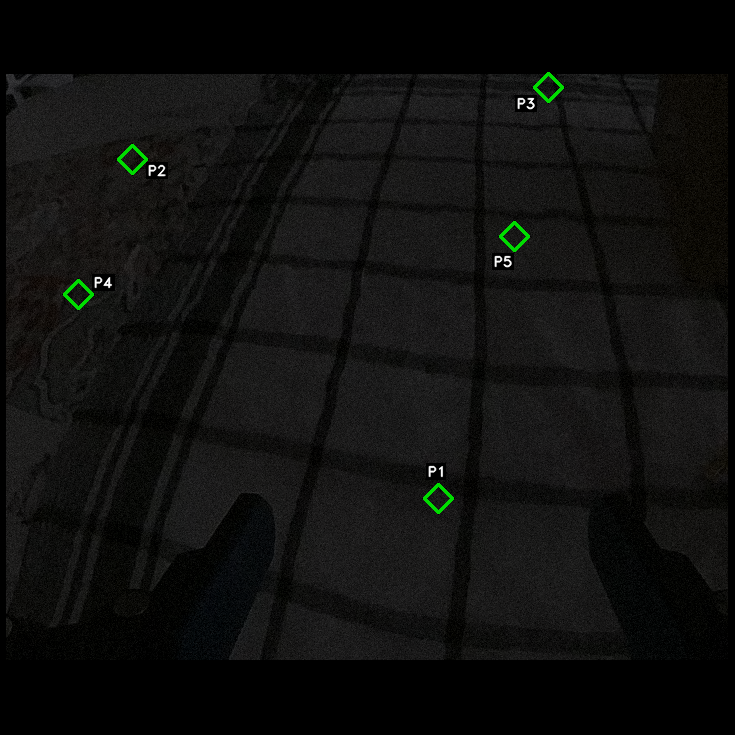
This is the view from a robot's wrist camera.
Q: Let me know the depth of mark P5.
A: 25.0 cm or so.
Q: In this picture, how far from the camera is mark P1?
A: 17.8 cm from the camera.
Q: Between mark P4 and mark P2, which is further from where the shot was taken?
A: It would be mark P2.
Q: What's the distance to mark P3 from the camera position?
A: 35.0 cm, roughly.
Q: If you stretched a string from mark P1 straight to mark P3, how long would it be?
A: Estimated: 34.1 cm.
